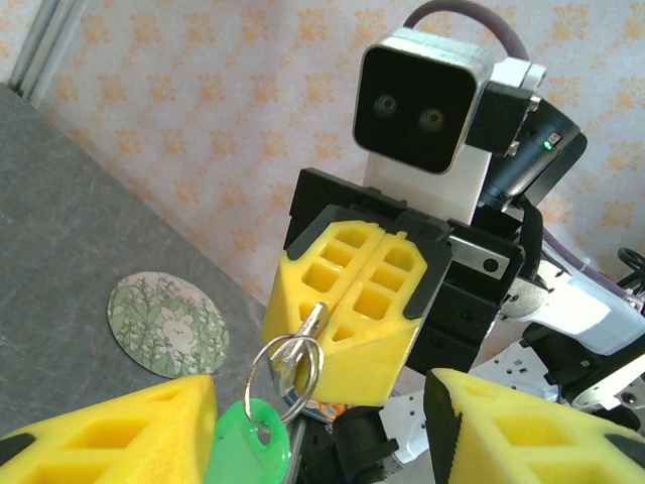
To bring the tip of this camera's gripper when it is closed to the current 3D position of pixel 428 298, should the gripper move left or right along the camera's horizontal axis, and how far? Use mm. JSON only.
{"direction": "right", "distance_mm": 34}

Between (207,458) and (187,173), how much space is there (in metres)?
0.717

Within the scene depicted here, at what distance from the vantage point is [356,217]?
0.503ft

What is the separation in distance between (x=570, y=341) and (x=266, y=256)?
1.720 ft

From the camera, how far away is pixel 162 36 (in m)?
0.661

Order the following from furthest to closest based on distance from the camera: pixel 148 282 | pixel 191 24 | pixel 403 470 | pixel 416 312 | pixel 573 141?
pixel 191 24
pixel 148 282
pixel 403 470
pixel 573 141
pixel 416 312

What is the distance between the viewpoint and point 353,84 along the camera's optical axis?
2.110ft

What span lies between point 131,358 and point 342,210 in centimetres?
42.5

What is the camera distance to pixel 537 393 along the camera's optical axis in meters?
0.419

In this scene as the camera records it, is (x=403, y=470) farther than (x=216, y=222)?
No

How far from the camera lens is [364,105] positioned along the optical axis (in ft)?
0.489

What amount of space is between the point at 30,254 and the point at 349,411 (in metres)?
0.437

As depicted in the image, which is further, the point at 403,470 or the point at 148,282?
the point at 148,282

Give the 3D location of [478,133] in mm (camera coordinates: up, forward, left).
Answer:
(40, 145, -59)

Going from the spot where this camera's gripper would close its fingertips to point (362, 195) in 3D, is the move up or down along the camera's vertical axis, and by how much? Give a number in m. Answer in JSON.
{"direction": "up", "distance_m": 0.055}

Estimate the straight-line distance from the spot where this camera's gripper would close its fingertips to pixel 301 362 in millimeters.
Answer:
14

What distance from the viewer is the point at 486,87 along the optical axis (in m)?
0.136

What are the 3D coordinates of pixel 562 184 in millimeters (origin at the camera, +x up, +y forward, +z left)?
(96, 643, -401)

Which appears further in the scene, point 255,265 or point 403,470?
point 255,265

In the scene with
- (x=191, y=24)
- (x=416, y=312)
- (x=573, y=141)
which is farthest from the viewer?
(x=191, y=24)

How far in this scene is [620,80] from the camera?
22.76 inches

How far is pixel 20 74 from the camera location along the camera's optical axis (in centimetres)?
69.4

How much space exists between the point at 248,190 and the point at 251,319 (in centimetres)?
23.6

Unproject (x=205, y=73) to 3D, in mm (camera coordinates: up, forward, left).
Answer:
(290, 673, 192)

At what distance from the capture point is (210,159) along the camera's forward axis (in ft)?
2.389

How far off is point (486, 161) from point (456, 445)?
120mm

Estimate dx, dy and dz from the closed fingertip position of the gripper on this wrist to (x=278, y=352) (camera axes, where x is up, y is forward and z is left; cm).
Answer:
(0.5, 1.4, 1.2)
